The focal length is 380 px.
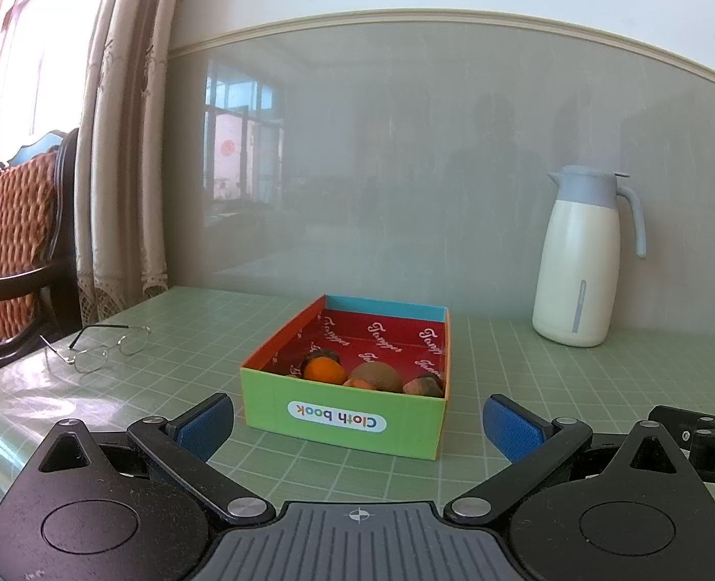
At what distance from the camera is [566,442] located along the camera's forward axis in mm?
80

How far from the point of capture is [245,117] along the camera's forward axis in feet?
2.220

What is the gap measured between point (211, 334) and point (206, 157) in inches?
16.31

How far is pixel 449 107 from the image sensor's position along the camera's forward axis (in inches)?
23.12

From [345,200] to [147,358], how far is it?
0.422m

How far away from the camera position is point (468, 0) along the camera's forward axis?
53.2 cm

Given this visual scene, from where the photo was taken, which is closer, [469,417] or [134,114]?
[469,417]

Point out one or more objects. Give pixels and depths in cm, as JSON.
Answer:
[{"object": "cream thermos jug", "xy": [582, 259], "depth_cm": 47.0}, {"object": "brown kiwi", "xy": [375, 375], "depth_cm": 32.4}, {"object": "shallow cardboard box", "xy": [342, 415], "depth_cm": 27.7}]

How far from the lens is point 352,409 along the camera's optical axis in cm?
27.4

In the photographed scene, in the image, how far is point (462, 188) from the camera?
2.010 feet

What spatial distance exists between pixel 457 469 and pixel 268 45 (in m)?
0.772

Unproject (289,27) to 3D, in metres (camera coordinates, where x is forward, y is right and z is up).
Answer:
(0.618, -0.134, 0.522)

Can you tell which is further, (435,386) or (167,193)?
(167,193)

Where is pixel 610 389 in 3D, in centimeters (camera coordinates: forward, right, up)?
(37.2, 30.3, -11.5)

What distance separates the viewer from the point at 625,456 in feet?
0.218

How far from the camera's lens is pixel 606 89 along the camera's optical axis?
50.2 cm

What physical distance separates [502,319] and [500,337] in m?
0.084

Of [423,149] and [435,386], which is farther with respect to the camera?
[423,149]
